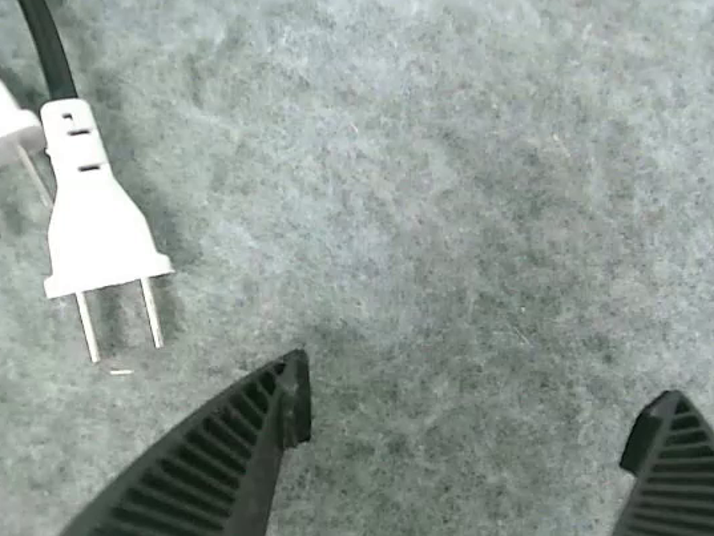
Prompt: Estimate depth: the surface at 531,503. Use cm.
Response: Maybe 14.7 cm.

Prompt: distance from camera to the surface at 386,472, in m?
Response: Depth: 0.140 m.

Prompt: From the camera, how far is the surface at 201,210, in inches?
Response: 5.6 in, roughly.

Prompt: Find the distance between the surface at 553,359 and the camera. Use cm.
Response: Looks like 15.4 cm.

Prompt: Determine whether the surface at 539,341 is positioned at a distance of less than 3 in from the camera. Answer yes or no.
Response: no

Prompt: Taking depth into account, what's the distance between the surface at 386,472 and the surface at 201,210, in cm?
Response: About 7.5 cm, straight-line.

